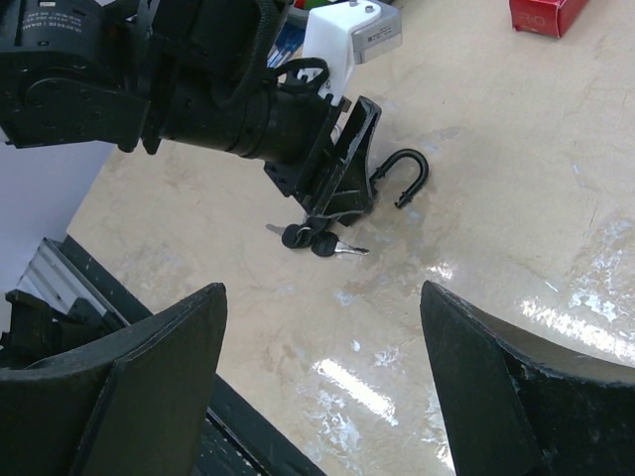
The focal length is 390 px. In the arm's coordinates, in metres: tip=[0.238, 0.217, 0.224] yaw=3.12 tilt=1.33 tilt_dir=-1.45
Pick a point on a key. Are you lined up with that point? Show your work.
Key: pixel (327, 243)
Where the gripper would land if lowered vertically: (449, 357)
Error right in the image ≈ -0.106 m
Error up in the image ≈ 0.118 m
Image right, in the arm's axes = (cos(yaw), sin(yaw)) = (cos(3.12), sin(3.12)) = (-1.000, 0.022)
Image up, in the arm's axes = (-sin(yaw), cos(yaw)) = (-0.022, -1.000)
Move = error right × image right + error up × image up = -0.106 × (-1.000, 0.022) + 0.118 × (-0.022, -1.000) = (0.103, -0.120) m
Goal = tip + move = (0.238, 0.217) + (0.103, -0.120) = (0.341, 0.097) m
Distance to move = √(0.103² + (-0.120)²) = 0.158 m
Lined up (within 0.02 m)? 0.158 ≥ 0.02, so no
